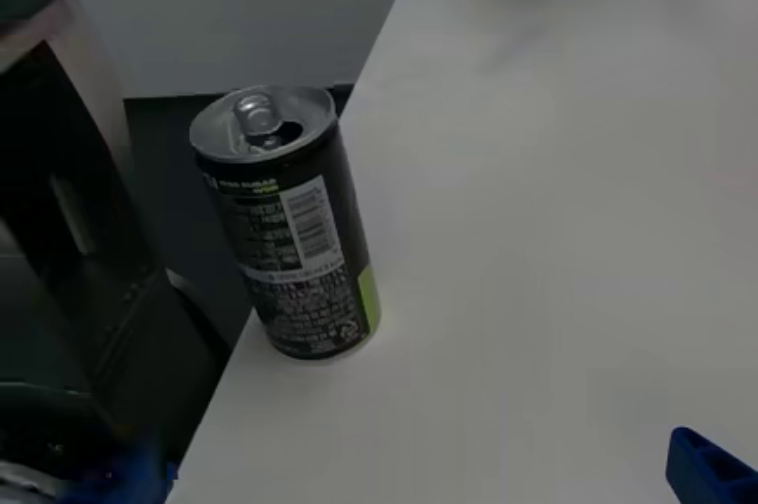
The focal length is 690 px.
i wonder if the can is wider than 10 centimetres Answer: no
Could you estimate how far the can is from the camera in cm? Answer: 23.7 centimetres
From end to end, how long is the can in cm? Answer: 10.9 centimetres
